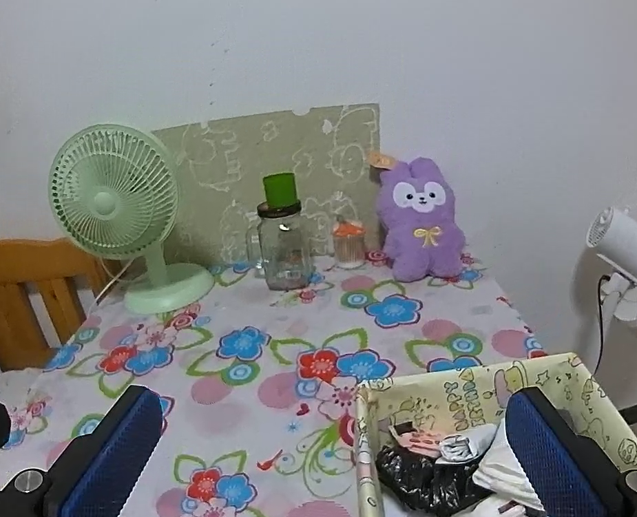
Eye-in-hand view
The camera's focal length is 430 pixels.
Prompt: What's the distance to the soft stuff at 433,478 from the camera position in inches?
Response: 10.5 inches

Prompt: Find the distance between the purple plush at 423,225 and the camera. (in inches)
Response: 26.6 inches

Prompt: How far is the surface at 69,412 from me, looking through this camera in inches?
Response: 17.6 inches

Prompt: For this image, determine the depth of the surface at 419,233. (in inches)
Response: 26.5 inches

